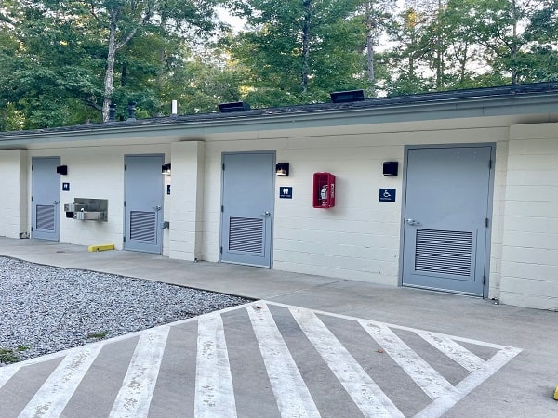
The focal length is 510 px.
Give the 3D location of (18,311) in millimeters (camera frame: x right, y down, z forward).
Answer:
(-2465, 971, 4821)

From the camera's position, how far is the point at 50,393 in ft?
9.50

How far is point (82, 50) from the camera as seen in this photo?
17.4 metres

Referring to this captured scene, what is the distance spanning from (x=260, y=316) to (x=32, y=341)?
1.92 m

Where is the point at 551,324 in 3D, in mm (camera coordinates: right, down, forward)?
(2462, 1044, 4656)

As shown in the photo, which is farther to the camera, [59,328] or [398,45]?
[398,45]

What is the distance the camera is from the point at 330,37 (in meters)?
16.4

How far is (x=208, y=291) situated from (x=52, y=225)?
237 inches

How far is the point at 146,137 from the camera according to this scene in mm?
7787

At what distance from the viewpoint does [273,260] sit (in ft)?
24.6

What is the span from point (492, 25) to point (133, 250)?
1407cm

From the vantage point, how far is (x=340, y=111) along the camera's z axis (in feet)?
19.0

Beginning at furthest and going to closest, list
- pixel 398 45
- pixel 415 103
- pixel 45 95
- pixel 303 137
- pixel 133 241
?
pixel 398 45
pixel 45 95
pixel 133 241
pixel 303 137
pixel 415 103

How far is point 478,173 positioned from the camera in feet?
19.3

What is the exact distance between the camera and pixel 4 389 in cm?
294

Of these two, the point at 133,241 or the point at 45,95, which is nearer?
the point at 133,241

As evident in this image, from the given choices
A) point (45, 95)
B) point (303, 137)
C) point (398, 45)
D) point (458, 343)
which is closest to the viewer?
point (458, 343)

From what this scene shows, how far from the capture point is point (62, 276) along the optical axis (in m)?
6.63

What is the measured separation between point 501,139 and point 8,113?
1994 cm

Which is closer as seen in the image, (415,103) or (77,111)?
(415,103)

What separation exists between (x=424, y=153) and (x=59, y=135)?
6.14m

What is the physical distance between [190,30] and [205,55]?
27.4 feet

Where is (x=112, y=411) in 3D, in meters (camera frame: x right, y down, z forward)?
(-0.87, 1.06, 2.67)
